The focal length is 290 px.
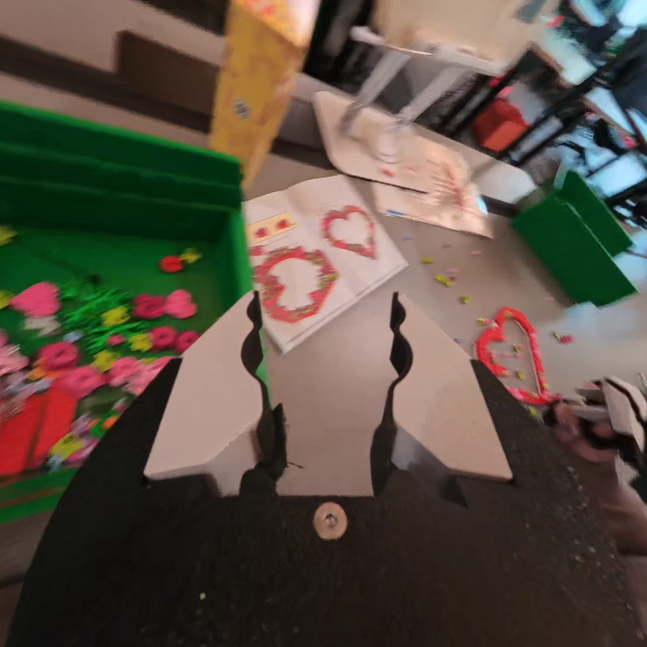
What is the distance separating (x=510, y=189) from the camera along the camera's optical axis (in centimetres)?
71.0

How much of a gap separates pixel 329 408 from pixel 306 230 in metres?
0.217

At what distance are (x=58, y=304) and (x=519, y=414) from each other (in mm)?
300

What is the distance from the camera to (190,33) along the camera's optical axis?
0.384 meters

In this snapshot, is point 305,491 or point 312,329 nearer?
point 305,491

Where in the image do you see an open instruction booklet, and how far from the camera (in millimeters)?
(325, 261), 361 millimeters

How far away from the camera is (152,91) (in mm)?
328

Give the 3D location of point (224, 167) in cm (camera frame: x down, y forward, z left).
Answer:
(-12.2, 22.5, 7.7)

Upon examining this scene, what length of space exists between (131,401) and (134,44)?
0.409 meters

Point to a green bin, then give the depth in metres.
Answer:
(115, 187), 0.219 metres

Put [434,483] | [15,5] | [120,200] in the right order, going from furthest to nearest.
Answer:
[15,5], [120,200], [434,483]

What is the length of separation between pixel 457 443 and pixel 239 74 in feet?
1.116

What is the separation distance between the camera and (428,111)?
231.9cm

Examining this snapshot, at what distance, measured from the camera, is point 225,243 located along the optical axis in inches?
11.02

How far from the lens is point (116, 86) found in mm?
310

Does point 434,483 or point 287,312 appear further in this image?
point 287,312

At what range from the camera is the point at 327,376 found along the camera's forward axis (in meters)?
0.314

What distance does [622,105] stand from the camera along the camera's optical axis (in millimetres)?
3204

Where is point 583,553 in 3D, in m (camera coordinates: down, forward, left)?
(0.040, 0.049, -0.045)
